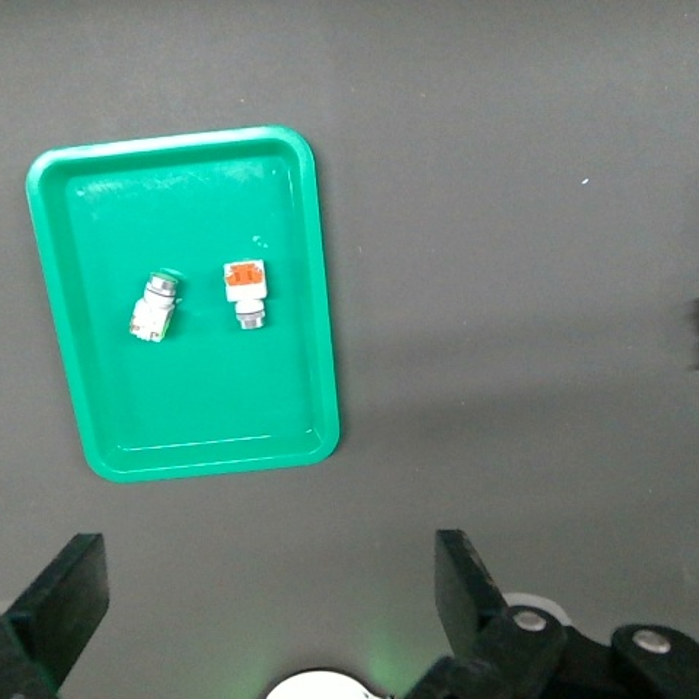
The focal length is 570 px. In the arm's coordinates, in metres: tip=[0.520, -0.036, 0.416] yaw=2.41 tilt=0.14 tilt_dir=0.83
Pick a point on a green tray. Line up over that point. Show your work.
Green tray: at (214, 399)
Where the gripper would land: (298, 322)
Error right in the picture ≈ -0.090 m
Error up in the picture ≈ -0.079 m
Picture right, in the arm's axes = (cos(yaw), sin(yaw)) = (cos(2.41), sin(2.41)) = (-0.744, 0.668)
Picture up, in the arm's axes = (-sin(yaw), cos(yaw)) = (-0.668, -0.744)
Move = error right * picture right + error up * picture up = -0.090 * (-0.744, 0.668) + (-0.079) * (-0.668, -0.744) = (0.120, -0.001) m
Target = tip + move = (0.520, -0.036) + (0.120, -0.001) = (0.640, -0.037) m
Distance to move = sqrt(0.120^2 + (-0.001)^2) = 0.120 m
Already lined up (within 0.02 m)? 0.120 >= 0.02, so no
